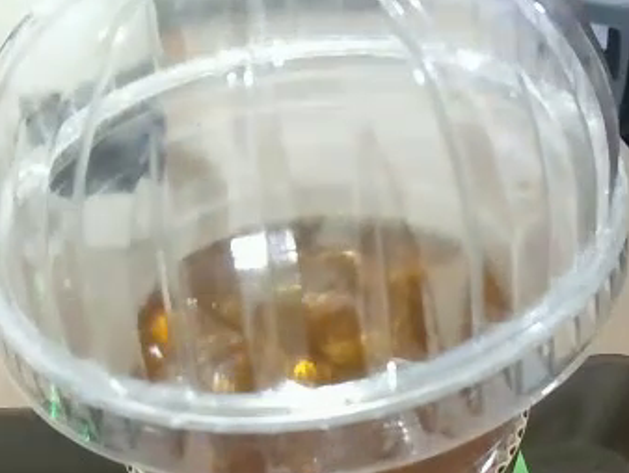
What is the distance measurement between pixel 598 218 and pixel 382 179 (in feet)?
0.10

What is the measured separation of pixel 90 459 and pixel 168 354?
162mm

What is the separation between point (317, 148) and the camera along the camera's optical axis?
3.10 inches

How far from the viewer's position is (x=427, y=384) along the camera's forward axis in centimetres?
7.3

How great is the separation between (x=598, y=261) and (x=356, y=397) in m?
0.04

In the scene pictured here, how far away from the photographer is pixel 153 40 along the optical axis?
0.274 ft

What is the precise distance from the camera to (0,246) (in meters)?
0.08

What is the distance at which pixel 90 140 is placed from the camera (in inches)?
3.25

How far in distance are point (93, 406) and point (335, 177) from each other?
0.129 ft

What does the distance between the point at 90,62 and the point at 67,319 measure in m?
0.03

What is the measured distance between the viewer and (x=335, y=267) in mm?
77

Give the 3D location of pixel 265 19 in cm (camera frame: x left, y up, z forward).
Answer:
(0.6, 2.7, 8.1)

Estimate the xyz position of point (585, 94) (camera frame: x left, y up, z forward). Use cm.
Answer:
(-3.6, 1.9, 8.4)

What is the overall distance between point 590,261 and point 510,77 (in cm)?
2.6

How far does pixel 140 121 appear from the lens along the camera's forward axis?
82 millimetres

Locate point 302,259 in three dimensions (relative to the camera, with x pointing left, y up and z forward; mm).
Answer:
(1, -3, 78)

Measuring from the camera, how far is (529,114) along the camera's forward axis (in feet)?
0.27

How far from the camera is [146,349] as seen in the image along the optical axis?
0.256 feet
